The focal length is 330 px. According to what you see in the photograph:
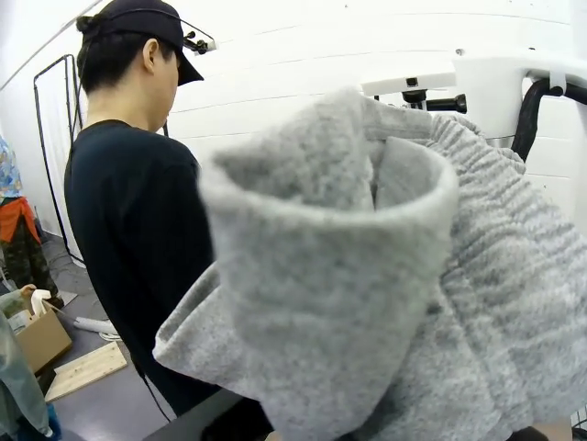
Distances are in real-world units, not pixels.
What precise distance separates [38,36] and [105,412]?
153.64 inches

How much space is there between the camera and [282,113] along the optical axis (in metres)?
1.84

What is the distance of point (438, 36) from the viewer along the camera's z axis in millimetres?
1381

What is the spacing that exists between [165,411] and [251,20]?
223.9cm

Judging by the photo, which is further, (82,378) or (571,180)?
(82,378)

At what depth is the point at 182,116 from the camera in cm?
213.5

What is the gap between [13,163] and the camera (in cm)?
371.1

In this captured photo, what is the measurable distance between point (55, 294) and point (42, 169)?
1.95 metres

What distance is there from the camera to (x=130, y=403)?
150.2 centimetres

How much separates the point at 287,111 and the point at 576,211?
5.720ft

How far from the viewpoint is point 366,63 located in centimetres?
157.7

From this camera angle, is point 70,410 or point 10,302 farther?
point 10,302

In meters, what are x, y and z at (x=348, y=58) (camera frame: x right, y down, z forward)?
(0.299, -0.889, 1.603)

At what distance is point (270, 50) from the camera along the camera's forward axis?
175.0 cm

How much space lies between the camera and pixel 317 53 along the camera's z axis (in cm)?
165.7

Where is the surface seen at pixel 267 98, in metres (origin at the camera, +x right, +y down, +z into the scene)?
(-0.149, -0.740, 1.850)

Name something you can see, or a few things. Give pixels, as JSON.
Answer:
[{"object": "fuzzy grey cloth", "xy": [385, 276]}]
